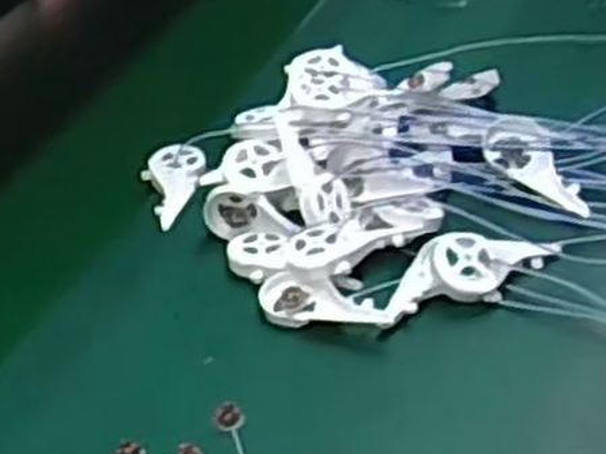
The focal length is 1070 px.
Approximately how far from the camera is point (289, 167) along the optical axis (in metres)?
0.743

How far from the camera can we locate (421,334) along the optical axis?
0.686 metres

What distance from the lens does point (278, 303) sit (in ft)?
2.296

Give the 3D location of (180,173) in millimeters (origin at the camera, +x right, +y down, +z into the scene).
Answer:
(-95, -42, 824)

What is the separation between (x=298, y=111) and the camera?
80.0 centimetres

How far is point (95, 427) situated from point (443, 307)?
0.760 ft

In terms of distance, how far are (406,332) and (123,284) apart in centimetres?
19.5

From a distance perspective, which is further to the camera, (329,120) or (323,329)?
(329,120)

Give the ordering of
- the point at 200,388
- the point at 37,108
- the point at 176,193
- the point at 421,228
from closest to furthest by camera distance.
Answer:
the point at 200,388 → the point at 421,228 → the point at 176,193 → the point at 37,108

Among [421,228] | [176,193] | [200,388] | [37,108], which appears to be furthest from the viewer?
[37,108]

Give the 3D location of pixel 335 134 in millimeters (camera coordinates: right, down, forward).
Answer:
(23, -68, 789)

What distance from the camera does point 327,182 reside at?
75.1cm

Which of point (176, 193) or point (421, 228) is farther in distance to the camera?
point (176, 193)

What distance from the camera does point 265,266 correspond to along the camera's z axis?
0.723 metres

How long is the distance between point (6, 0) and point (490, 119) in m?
0.755

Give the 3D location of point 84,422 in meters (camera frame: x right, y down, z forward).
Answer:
(-0.132, 0.118, 0.638)

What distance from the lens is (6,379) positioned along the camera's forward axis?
66.6cm

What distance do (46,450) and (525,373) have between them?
286mm

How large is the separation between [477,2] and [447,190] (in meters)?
0.354

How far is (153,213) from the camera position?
798 mm

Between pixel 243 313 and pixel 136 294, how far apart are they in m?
0.076

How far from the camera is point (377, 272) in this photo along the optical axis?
0.724 metres
